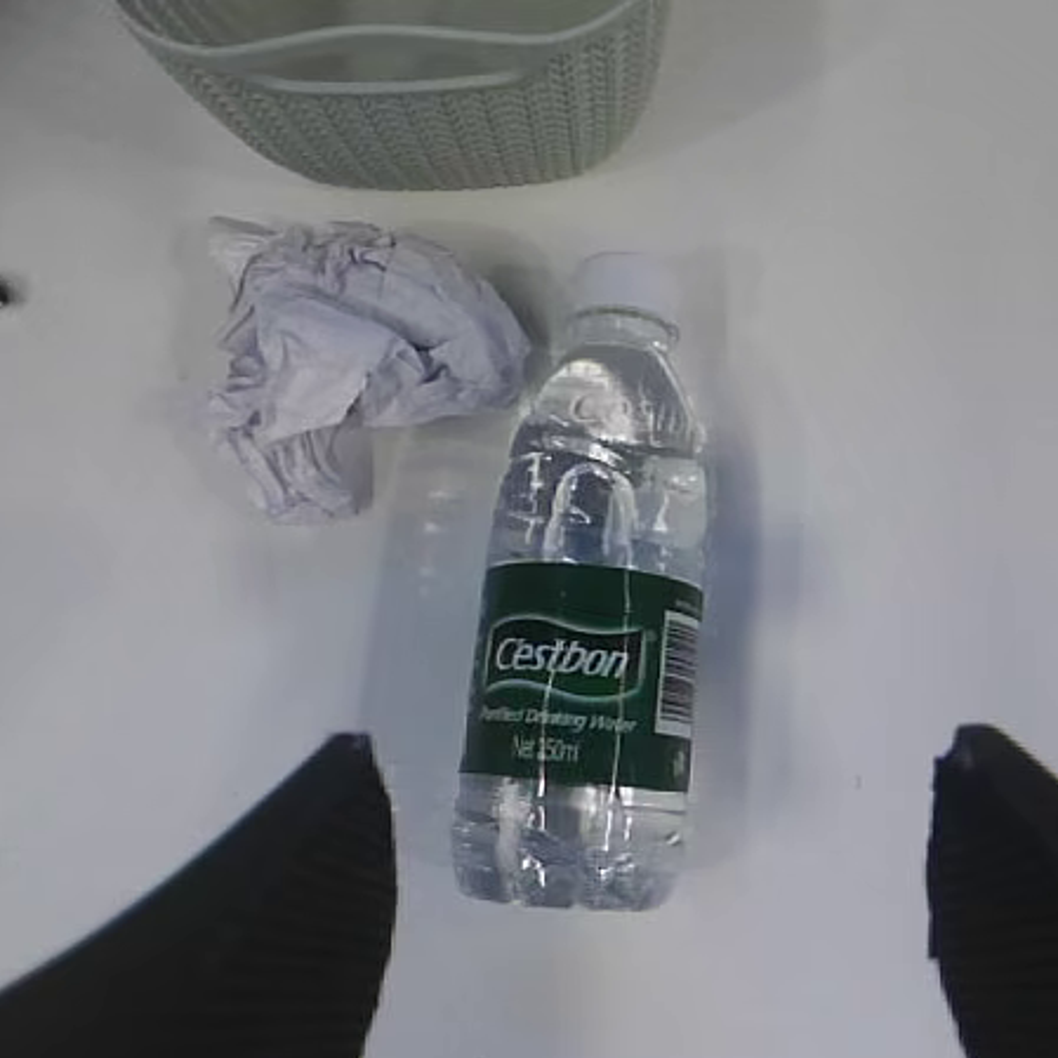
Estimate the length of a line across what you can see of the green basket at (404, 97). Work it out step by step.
True size ≈ 12.6 cm
Edge pixels: (192, 95), (649, 95)
Size in the image = 649 - 192 = 457 px
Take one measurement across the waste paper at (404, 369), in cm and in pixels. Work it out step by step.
True size ≈ 8.7 cm
Edge pixels: (225, 369), (526, 369)
Size in the image = 526 - 225 = 301 px
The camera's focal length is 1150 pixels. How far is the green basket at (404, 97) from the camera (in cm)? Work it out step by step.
Depth = focal length * true size / size in the image = 1150 * 12.6 / 457 = 31.7 cm
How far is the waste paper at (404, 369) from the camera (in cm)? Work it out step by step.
Depth = focal length * true size / size in the image = 1150 * 8.7 / 301 = 33.2 cm
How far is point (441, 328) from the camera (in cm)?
33.1
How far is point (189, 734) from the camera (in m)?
0.341
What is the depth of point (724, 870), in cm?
32.8
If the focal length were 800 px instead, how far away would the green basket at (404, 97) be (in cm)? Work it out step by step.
Depth = focal length * true size / size in the image = 800 * 12.6 / 457 = 22.1 cm
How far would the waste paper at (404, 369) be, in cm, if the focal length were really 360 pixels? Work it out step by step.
Depth = focal length * true size / size in the image = 360 * 8.7 / 301 = 10.4 cm
